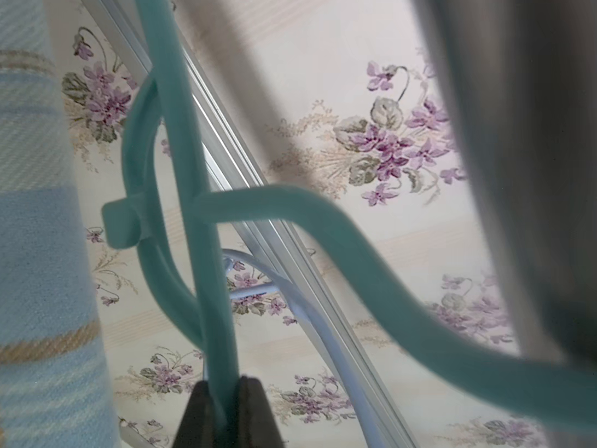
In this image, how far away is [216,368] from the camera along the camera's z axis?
82 millimetres

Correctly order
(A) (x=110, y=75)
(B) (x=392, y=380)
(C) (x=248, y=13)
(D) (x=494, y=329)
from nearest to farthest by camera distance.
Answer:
(C) (x=248, y=13)
(A) (x=110, y=75)
(D) (x=494, y=329)
(B) (x=392, y=380)

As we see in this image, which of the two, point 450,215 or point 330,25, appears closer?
point 330,25

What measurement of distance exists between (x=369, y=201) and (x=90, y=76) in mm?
247

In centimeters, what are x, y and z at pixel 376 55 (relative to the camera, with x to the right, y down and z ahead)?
(5.0, -10.6, 25.0)

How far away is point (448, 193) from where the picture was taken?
0.322m

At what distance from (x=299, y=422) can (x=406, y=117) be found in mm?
465

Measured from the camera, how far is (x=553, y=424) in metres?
0.077

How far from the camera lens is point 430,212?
335 millimetres

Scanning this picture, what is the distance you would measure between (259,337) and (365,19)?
34.7 cm

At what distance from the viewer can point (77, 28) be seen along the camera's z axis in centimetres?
23.1

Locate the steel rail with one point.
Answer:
(562, 90)

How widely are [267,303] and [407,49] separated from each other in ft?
0.907

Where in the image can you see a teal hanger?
(158,34)

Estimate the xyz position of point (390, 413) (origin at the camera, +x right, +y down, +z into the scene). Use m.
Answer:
(0.096, 0.196, 0.460)

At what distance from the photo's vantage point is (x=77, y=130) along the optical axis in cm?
28.1

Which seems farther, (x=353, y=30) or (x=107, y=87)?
(x=107, y=87)

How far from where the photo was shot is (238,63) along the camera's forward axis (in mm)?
250

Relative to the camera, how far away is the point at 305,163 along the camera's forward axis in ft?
0.999
